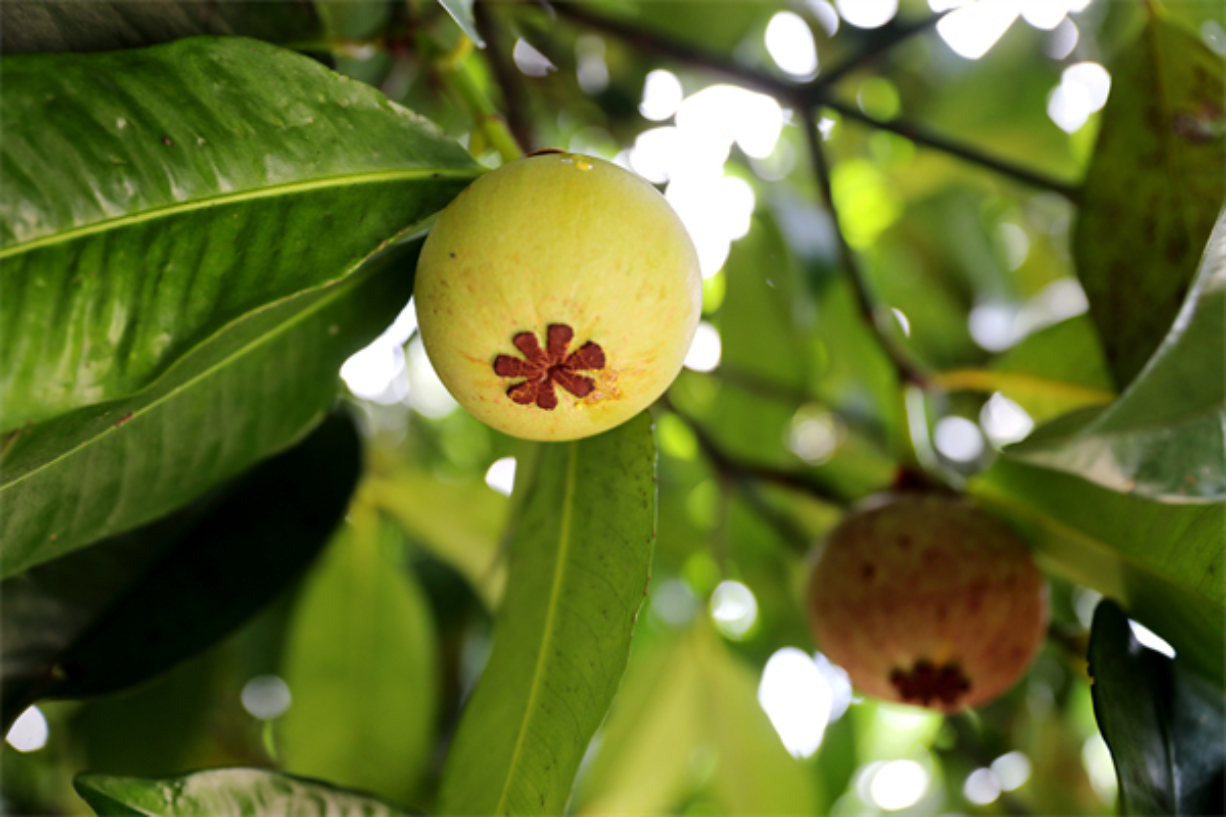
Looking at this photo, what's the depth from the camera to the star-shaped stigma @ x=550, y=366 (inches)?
9.7 in
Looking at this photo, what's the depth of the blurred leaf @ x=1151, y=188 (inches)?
13.3 in
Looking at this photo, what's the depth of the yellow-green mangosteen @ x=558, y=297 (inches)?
9.4 in
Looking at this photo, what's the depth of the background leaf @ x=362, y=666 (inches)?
16.4 in
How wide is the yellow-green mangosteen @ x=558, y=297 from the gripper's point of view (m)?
0.057 m
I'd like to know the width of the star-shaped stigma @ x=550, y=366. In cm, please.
2.1 cm
